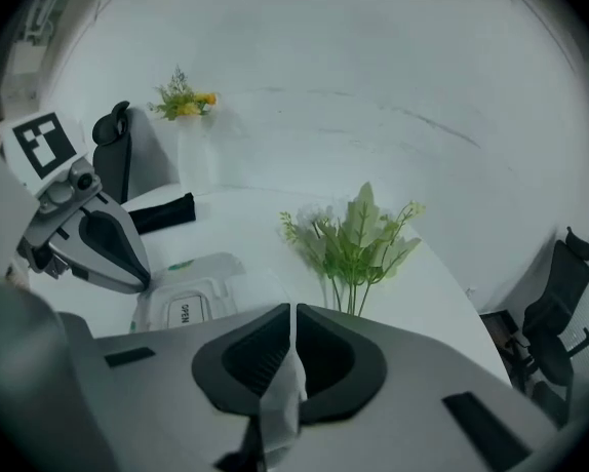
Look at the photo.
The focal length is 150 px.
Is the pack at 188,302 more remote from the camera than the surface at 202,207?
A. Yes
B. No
B
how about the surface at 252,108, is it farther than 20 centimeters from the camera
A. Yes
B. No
A
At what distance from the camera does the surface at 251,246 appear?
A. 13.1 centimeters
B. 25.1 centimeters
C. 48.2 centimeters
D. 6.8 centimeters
B
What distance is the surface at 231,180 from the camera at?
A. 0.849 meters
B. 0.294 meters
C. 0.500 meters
C
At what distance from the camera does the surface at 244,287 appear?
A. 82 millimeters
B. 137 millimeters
B
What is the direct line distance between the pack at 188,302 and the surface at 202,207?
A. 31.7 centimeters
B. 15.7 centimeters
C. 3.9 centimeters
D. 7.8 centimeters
A
